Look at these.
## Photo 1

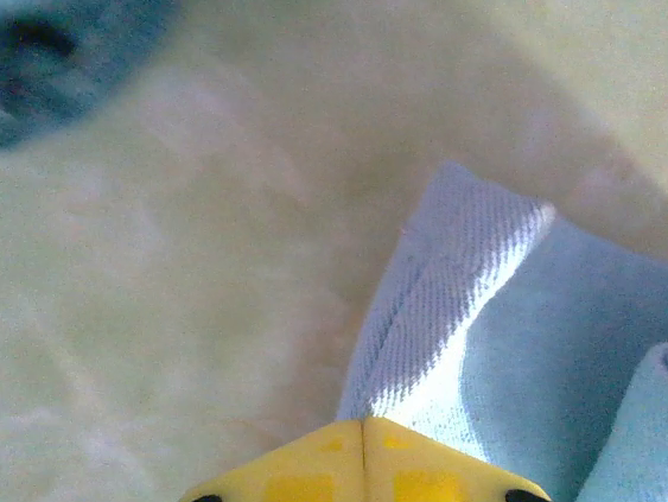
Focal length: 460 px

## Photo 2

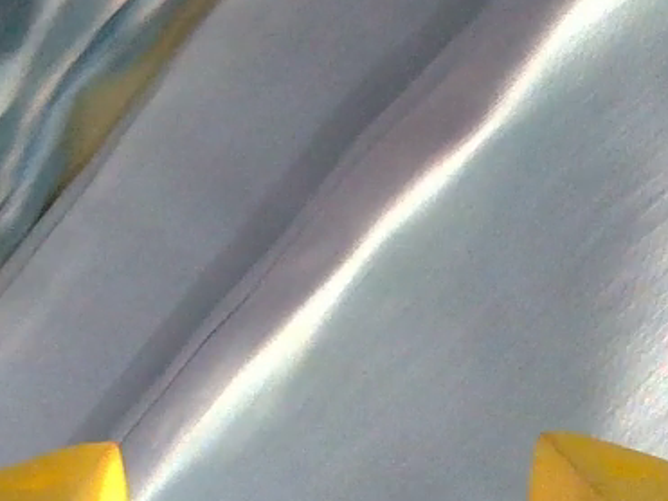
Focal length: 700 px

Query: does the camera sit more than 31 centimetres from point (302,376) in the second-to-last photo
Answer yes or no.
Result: No
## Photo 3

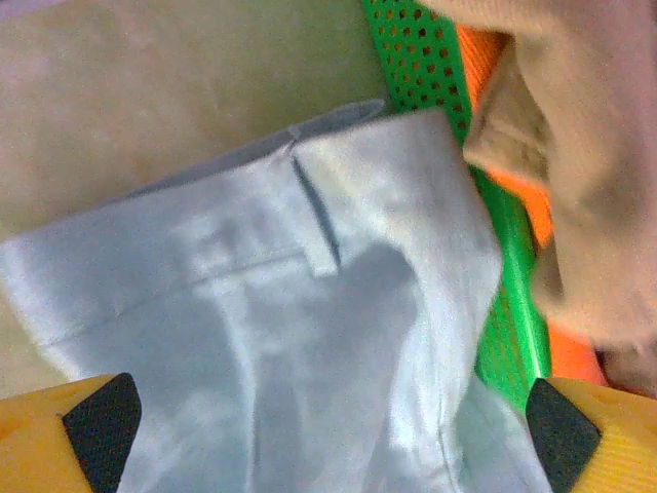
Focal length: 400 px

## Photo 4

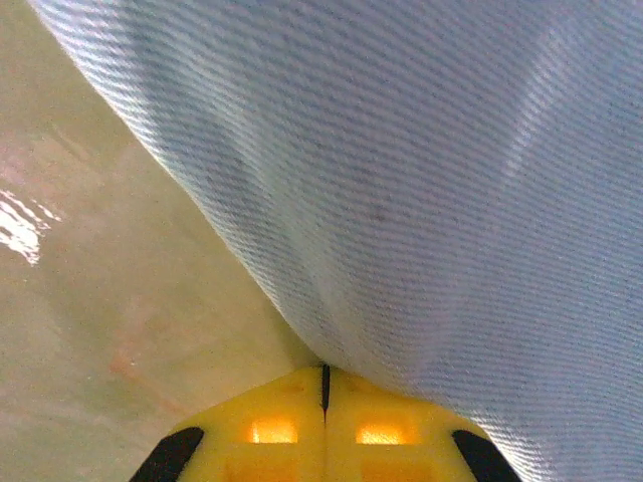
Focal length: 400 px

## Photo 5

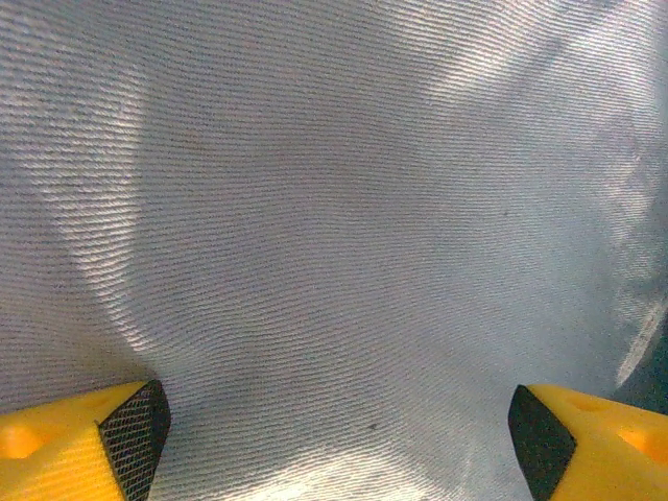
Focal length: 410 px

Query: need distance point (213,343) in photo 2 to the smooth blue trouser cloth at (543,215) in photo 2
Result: 9 centimetres
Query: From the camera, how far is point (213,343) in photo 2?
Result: 18 centimetres
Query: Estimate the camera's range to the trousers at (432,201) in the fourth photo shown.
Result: 7 centimetres
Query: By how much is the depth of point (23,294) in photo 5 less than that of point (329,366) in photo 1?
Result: 6 centimetres
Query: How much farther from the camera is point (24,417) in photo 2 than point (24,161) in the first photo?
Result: 7 centimetres
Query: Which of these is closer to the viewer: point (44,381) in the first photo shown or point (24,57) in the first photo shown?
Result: Point (24,57) in the first photo shown
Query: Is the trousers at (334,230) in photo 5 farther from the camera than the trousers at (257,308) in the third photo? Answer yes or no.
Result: No
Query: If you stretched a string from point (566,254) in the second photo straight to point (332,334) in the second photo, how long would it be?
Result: 6 centimetres
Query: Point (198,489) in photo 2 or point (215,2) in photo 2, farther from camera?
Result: Point (198,489) in photo 2
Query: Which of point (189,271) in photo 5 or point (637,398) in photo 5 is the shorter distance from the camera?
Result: Point (189,271) in photo 5
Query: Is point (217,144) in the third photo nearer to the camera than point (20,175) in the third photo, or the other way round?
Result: Point (20,175) in the third photo
